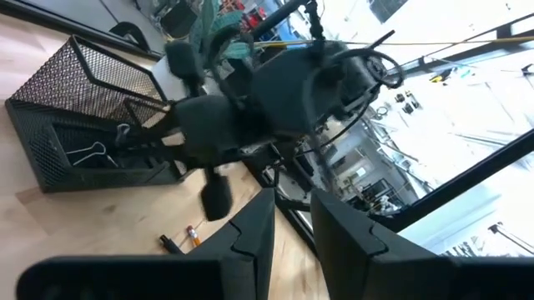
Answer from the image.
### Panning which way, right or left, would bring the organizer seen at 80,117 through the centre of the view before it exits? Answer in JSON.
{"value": "left"}

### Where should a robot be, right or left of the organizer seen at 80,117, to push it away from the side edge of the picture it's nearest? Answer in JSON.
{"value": "left"}

